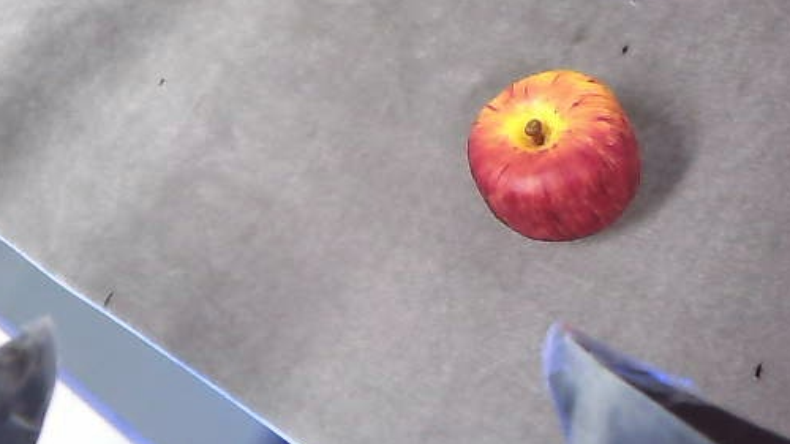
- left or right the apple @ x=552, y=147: right
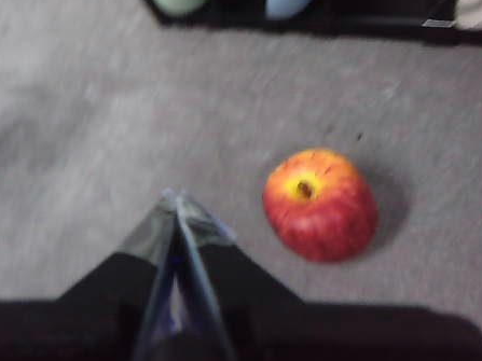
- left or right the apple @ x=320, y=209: right
